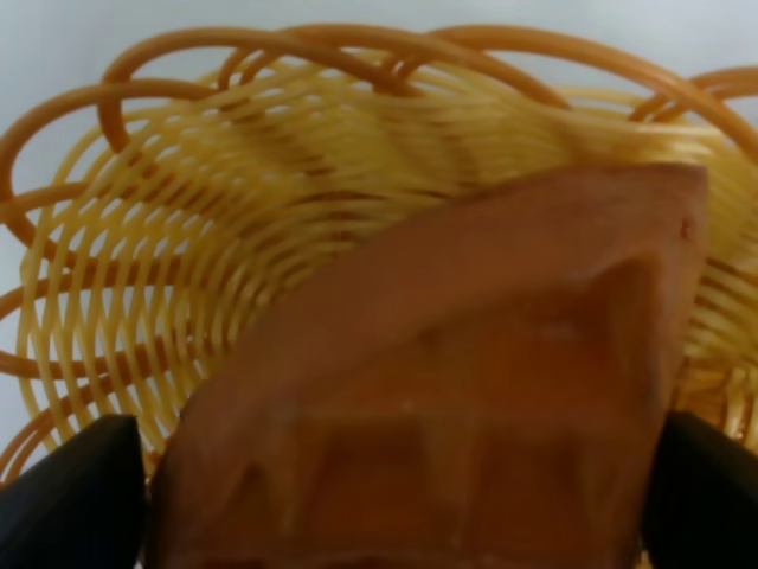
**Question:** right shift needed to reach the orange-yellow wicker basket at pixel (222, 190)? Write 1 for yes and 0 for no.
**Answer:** 0

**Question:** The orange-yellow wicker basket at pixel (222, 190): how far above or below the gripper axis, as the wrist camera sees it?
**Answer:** Up by 0.037 m

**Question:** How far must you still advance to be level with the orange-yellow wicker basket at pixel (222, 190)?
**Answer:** 0.039 m

